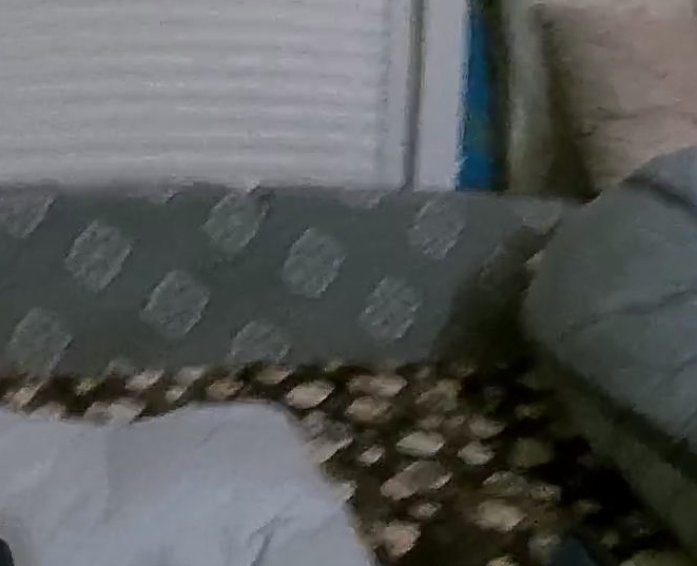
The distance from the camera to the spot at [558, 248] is 722 millimetres.
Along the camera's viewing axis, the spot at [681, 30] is 1239 millimetres out.
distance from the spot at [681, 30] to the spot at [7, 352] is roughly 1437 millimetres
